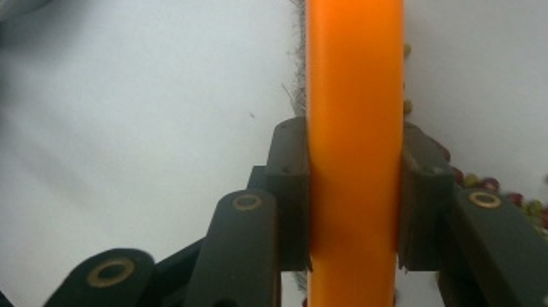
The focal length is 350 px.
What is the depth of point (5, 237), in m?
0.25
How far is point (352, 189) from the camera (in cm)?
8.1
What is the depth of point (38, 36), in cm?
22.0
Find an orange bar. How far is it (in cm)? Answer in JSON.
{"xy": [353, 36], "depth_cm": 7.7}
